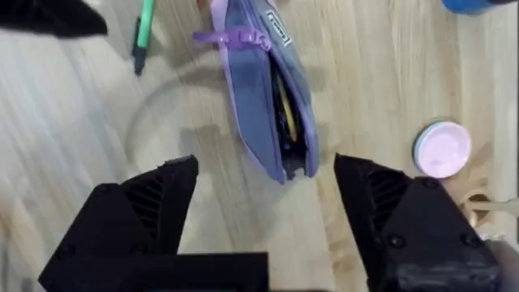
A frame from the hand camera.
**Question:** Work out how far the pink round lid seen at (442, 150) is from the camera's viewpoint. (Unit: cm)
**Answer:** I'd estimate 42.0 centimeters.

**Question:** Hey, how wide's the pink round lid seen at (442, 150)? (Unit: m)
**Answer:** 0.085 meters

